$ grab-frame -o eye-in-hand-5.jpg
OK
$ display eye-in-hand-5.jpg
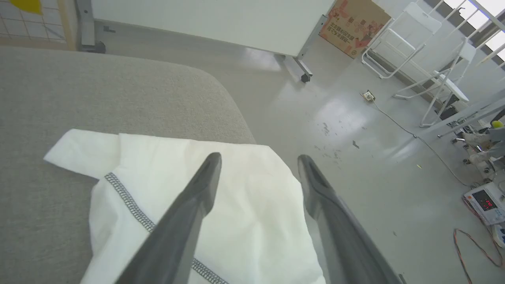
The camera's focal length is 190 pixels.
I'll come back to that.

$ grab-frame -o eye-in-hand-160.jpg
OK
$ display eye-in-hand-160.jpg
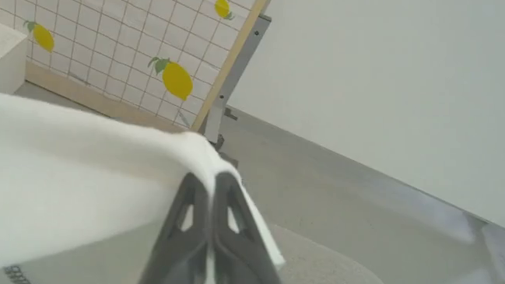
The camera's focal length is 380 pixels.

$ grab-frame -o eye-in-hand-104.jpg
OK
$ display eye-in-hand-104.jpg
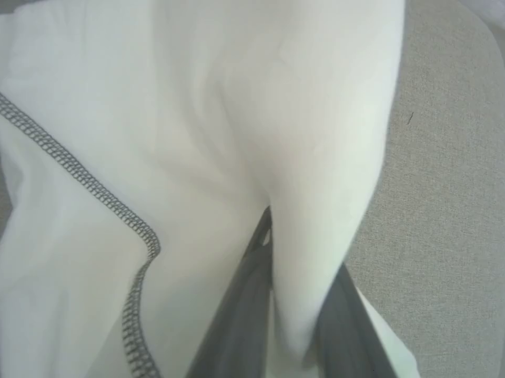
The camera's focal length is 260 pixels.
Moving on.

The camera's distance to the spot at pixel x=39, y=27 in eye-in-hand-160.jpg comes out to 83.8 centimetres.
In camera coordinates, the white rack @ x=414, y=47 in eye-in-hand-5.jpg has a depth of 250.9 centimetres.
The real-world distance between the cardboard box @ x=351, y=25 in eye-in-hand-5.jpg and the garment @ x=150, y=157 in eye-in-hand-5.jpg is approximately 270.9 centimetres.
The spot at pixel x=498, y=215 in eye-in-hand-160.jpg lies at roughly 131.9 centimetres from the camera.
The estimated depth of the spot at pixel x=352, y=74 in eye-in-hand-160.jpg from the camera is 103.5 centimetres.
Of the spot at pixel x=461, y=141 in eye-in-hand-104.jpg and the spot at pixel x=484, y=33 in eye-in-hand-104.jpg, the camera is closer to the spot at pixel x=461, y=141 in eye-in-hand-104.jpg.
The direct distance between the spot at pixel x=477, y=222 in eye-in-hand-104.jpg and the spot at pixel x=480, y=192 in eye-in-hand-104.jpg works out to 3.0 centimetres.
